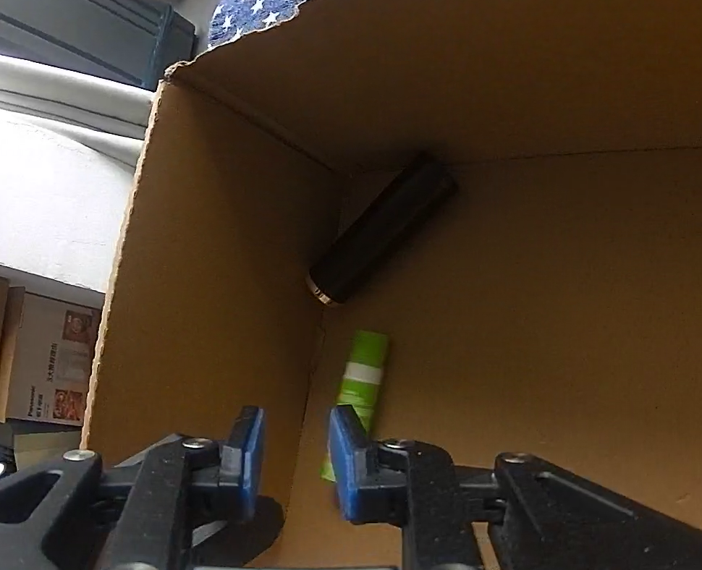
| distance camera to the green tube | 24.0 centimetres |
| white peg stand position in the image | no white peg stand visible |
| pixel of the dark cylinder | column 383, row 230 |
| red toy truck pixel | not in this picture |
